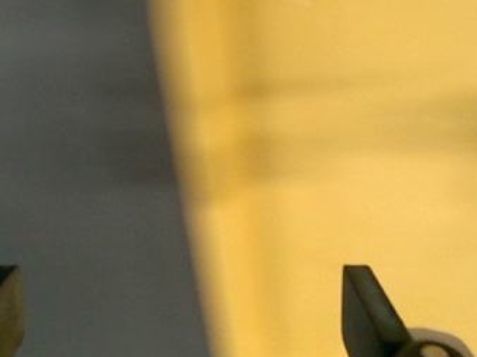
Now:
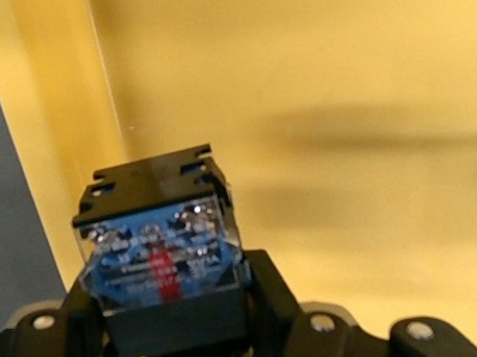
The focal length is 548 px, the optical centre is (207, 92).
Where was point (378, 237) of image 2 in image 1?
[418, 196]
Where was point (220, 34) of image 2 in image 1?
[315, 56]
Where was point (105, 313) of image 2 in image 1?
on the gripper
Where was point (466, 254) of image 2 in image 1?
out of view
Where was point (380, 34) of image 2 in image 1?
[425, 55]
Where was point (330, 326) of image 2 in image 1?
on the gripper
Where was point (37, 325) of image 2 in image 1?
on the gripper
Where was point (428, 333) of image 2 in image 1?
on the gripper
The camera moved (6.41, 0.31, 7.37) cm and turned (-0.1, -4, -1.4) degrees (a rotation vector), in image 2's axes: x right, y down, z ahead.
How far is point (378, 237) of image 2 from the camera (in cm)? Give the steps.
In image 1: (418, 196)
Lens distortion: small
With the camera's turn undone = (418, 196) rotated by (0.1, 4, 1.4) degrees = (460, 204)
Disparity in x = 460 - 378 = 82 px
Pixels from centre = 460 - 207 = 253 px
Depth = (focal length * move right - pixels from centre * move ahead) / disparity = (548 * 6.41 - 253 * 7.37) / 82 = (3512.68 - 1864.61) / 82 = 1648.07 / 82 = 20.1 cm
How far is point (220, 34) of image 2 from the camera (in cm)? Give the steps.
In image 1: (315, 56)
Lens distortion: small
With the camera's turn undone = (315, 56) rotated by (0.1, 4, 1.4) degrees = (356, 58)
Disparity in x = 356 - 220 = 136 px
Pixels from centre = 356 - 207 = 149 px
Depth = (focal length * move right - pixels from centre * move ahead) / disparity = (548 * 6.41 - 149 * 7.37) / 136 = (3512.68 - 1098.13) / 136 = 2414.55 / 136 = 17.8 cm
